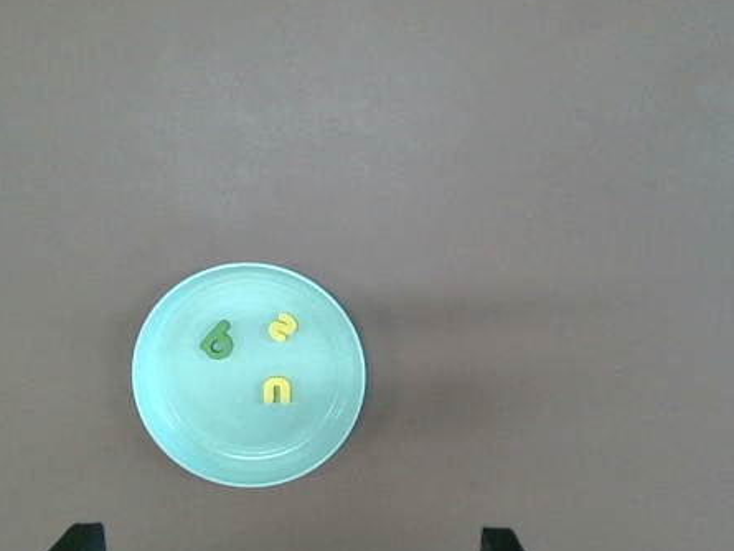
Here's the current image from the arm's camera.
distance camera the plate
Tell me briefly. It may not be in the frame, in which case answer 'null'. About 562 millimetres.
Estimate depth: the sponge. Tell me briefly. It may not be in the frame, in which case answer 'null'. null
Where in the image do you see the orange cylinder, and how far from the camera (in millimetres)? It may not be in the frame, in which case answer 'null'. null
